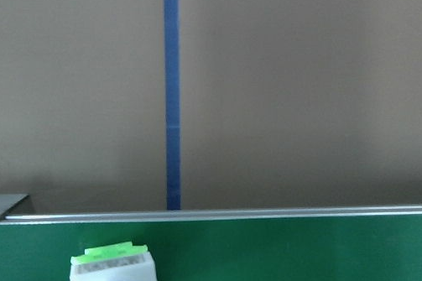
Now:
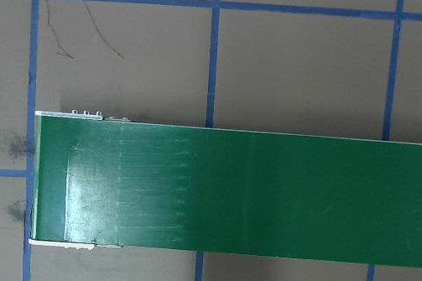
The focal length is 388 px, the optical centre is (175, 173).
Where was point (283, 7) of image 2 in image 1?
out of view
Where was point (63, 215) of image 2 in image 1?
out of view
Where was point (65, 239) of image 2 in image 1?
out of view
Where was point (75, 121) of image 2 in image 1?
out of view
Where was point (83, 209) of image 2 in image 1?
out of view
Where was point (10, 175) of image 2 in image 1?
out of view
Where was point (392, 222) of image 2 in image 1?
out of view
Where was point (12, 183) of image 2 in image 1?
out of view
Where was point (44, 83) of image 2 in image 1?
out of view
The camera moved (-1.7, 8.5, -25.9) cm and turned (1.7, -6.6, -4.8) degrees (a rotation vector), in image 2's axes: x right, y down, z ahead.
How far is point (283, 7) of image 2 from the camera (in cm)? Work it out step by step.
In image 1: out of view, so can't triangulate
Depth ≈ 51.8 cm
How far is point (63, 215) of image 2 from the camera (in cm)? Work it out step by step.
In image 1: out of view, so can't triangulate
Depth ≈ 46.9 cm
